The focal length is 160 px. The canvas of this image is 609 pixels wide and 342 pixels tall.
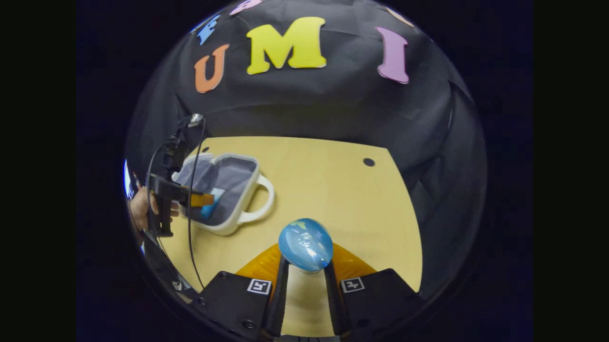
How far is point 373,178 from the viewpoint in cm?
52.8

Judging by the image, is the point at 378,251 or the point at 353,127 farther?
the point at 353,127

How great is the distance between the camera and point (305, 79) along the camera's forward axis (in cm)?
51.8

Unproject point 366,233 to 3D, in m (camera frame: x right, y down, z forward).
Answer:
(0.171, 0.150, 0.382)

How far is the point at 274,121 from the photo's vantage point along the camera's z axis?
27.74 inches

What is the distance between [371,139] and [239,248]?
76.6 centimetres

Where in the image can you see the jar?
[305, 244]

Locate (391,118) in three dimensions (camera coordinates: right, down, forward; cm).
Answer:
(41.1, -35.4, 59.1)

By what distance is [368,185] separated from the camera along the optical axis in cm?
50.3

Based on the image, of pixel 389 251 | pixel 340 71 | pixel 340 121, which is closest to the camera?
pixel 389 251

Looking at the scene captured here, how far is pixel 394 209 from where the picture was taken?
0.435m

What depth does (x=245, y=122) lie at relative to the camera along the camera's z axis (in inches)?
28.16

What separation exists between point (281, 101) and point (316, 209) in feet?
1.823

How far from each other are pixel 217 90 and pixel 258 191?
62.5 centimetres

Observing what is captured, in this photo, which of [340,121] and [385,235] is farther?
[340,121]

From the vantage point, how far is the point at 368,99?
0.545m

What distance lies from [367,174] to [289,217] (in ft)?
1.091

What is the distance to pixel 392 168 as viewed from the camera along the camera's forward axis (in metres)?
0.568
